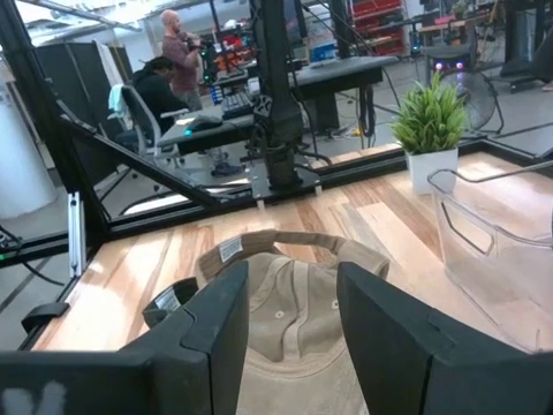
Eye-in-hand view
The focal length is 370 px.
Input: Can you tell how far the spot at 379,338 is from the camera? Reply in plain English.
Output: The distance from the camera to the spot at 379,338 is 7.8 centimetres.
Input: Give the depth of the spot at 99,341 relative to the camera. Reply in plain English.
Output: The estimated depth of the spot at 99,341 from the camera is 42.0 centimetres.
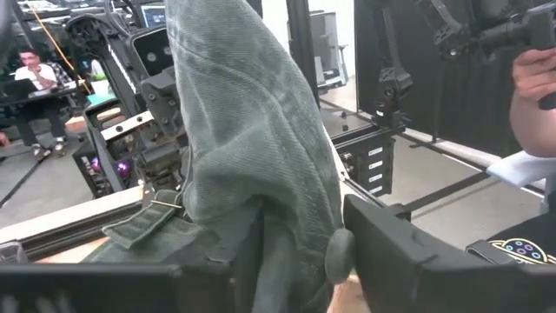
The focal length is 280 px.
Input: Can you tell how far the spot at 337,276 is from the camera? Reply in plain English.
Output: The distance from the camera to the spot at 337,276 is 9.8 centimetres.
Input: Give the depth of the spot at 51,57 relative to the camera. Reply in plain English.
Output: The estimated depth of the spot at 51,57 from the camera is 346.0 centimetres.
